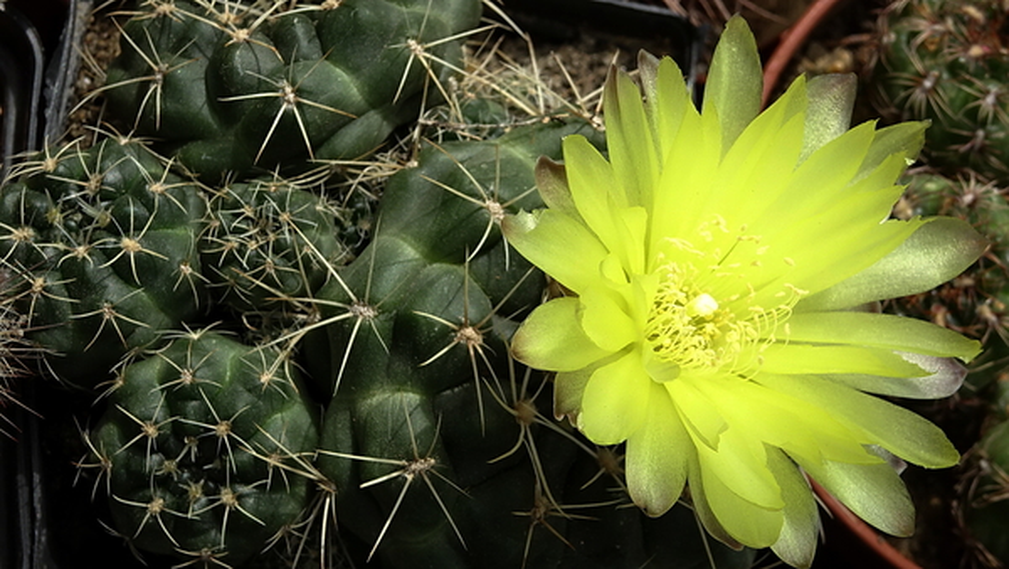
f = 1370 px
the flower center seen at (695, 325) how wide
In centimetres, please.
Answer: 1.0 cm
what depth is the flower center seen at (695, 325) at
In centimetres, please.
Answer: 14.0 cm
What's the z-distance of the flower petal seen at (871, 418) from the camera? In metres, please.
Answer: 0.131 m
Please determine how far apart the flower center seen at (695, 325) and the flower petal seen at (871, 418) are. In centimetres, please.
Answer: 2.0 cm
